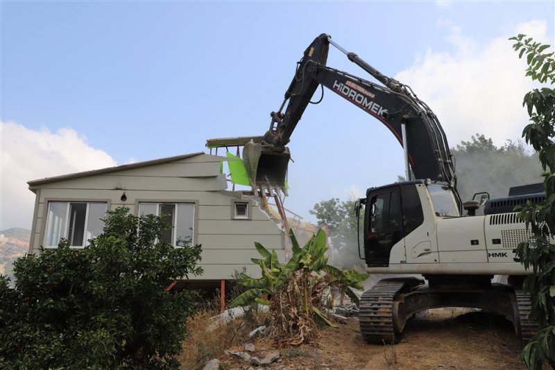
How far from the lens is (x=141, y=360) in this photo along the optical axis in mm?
5785

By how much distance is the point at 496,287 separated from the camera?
302 inches

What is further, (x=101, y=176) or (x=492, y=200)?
(x=101, y=176)

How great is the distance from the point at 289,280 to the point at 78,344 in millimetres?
3698

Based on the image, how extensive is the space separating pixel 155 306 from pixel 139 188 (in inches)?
304

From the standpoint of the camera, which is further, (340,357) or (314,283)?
(314,283)

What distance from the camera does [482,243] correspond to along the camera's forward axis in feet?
22.4

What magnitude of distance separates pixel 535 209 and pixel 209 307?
10.00 meters

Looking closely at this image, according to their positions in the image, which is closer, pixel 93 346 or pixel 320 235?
pixel 93 346

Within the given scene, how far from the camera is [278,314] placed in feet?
24.7

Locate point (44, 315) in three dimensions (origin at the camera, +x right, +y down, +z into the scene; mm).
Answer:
(-2863, 1609, 5227)

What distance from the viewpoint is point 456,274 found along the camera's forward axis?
7512 millimetres

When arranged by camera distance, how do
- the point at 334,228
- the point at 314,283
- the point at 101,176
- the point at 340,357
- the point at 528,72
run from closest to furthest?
1. the point at 528,72
2. the point at 340,357
3. the point at 314,283
4. the point at 101,176
5. the point at 334,228

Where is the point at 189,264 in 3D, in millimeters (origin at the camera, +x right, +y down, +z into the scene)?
(-1222, 1106, 5914)

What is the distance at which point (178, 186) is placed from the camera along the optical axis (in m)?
12.9

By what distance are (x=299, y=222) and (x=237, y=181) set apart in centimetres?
530

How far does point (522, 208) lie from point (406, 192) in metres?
3.56

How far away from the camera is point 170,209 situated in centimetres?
1286

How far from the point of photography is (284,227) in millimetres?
14695

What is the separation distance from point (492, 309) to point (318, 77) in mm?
7113

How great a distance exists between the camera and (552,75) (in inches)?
155

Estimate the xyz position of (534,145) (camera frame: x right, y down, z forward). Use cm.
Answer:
(244, -38, 404)

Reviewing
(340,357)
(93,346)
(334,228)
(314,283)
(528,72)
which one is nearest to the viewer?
(528,72)
